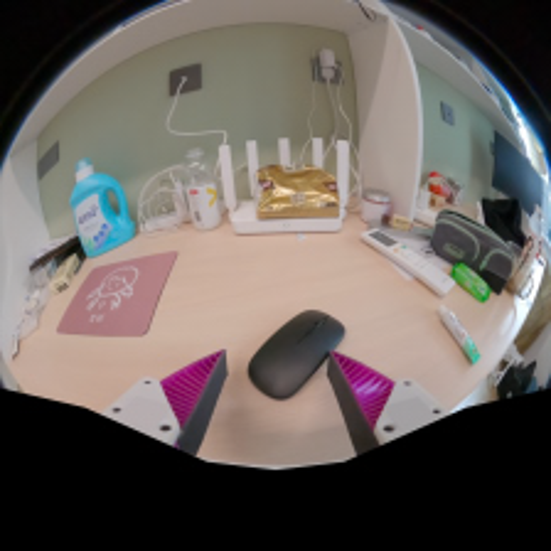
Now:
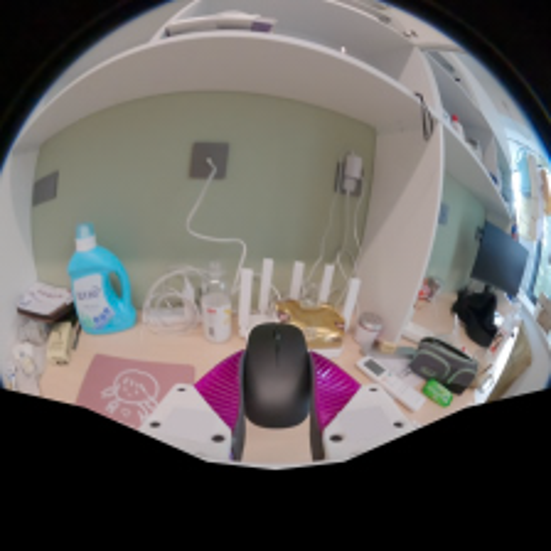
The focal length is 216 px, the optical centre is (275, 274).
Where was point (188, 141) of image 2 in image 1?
[164, 72]
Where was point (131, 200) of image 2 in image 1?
[123, 130]
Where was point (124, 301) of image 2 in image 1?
[121, 215]
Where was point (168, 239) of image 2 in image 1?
[157, 150]
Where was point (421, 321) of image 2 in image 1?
hidden
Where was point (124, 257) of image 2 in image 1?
[121, 179]
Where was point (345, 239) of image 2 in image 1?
[338, 124]
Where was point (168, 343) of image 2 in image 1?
[159, 240]
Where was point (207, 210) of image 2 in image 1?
[189, 116]
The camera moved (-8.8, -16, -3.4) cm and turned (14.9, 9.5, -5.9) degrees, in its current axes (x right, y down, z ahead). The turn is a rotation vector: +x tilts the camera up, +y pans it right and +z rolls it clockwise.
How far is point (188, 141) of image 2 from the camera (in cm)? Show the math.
In image 1: (164, 72)
Lens distortion: too large to triangulate
Estimated depth ≈ 40.9 cm
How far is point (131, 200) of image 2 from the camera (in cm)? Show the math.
In image 1: (123, 130)
Lens distortion: too large to triangulate
Estimated depth ≈ 42.3 cm
